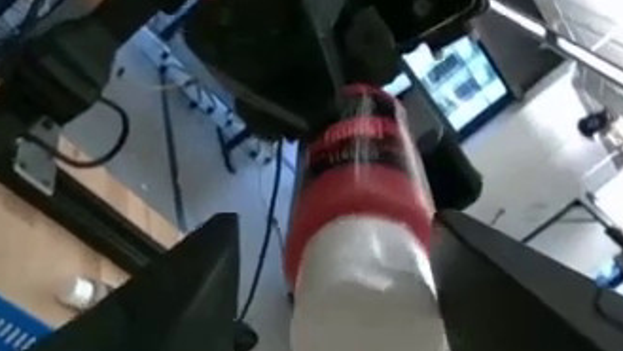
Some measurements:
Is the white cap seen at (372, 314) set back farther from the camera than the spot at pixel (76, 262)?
Nope.
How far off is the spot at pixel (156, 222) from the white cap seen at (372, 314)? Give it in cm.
My estimate is 81.3 cm.
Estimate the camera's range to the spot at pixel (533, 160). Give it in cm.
Roughly 481.0 cm from the viewpoint.
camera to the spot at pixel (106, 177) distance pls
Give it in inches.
I'd estimate 33.1 in.
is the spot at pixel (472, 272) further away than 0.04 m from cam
Yep.
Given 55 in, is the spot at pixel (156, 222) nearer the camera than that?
Yep.
